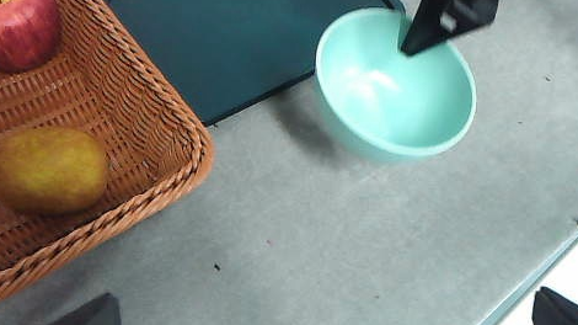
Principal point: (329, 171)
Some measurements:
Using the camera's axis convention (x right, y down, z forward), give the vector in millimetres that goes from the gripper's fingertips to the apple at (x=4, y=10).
(-222, -140, 260)
